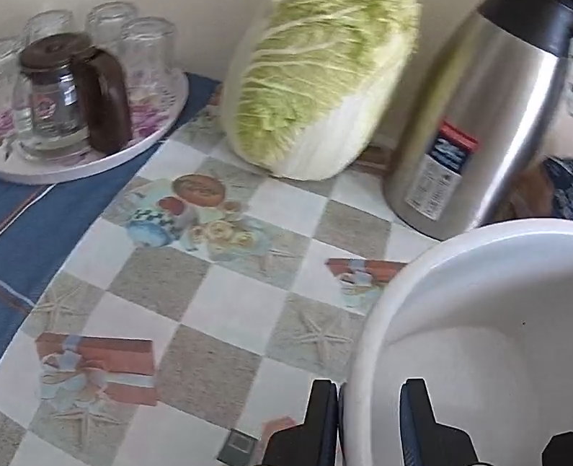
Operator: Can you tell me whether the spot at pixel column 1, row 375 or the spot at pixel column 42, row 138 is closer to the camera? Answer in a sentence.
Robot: Weighing the spot at pixel column 1, row 375 against the spot at pixel column 42, row 138 for camera distance, the nearer is the spot at pixel column 1, row 375.
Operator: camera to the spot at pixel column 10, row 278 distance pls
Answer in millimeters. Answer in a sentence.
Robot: The spot at pixel column 10, row 278 sits 309 mm from the camera.
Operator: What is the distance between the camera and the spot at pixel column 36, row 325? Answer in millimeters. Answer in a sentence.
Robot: The estimated depth of the spot at pixel column 36, row 325 from the camera is 288 mm.
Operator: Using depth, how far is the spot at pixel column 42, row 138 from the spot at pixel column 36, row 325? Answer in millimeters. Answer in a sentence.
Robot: The real-world distance between the spot at pixel column 42, row 138 and the spot at pixel column 36, row 325 is approximately 190 mm.
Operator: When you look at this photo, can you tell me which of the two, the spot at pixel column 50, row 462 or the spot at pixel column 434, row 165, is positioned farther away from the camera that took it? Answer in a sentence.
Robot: When the spot at pixel column 50, row 462 and the spot at pixel column 434, row 165 are compared by camera distance, the farther is the spot at pixel column 434, row 165.
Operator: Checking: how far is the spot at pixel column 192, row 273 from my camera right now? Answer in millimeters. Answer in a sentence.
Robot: The distance from the camera to the spot at pixel column 192, row 273 comes out to 341 mm.
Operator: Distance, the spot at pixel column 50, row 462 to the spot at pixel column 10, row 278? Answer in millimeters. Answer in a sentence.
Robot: Going straight from the spot at pixel column 50, row 462 to the spot at pixel column 10, row 278 covers 154 mm.
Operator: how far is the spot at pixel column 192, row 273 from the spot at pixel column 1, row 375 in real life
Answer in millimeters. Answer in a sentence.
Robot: The 3D distance between the spot at pixel column 1, row 375 and the spot at pixel column 192, row 273 comes to 170 mm.
